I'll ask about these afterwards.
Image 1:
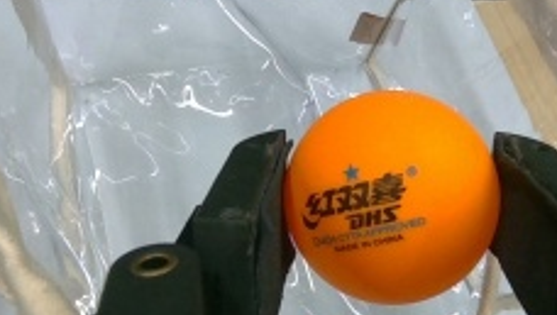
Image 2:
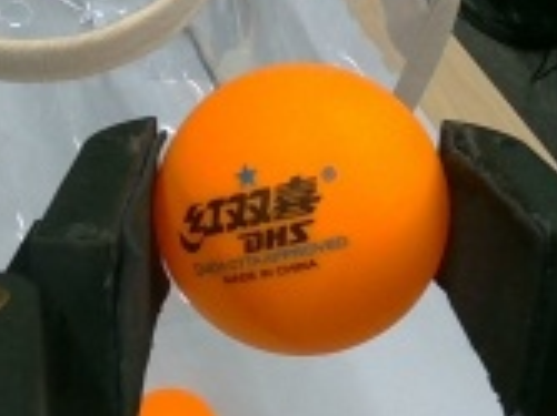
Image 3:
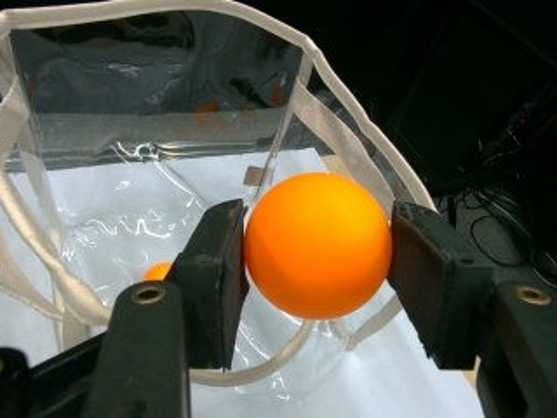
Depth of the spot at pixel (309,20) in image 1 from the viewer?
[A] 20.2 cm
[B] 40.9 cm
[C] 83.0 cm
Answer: [B]
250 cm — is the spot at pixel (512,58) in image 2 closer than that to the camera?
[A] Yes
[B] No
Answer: [A]
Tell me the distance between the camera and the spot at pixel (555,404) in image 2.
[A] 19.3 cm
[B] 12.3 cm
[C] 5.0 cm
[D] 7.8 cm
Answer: [D]
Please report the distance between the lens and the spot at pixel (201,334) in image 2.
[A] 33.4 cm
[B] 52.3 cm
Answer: [A]
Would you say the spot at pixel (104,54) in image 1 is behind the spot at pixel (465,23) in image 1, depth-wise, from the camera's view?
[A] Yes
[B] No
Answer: [B]
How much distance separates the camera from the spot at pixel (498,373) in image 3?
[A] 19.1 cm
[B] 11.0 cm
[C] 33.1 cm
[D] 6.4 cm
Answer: [D]
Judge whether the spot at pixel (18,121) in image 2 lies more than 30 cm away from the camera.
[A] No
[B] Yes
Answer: [B]
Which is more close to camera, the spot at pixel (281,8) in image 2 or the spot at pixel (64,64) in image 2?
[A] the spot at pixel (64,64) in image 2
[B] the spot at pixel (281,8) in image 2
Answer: [A]
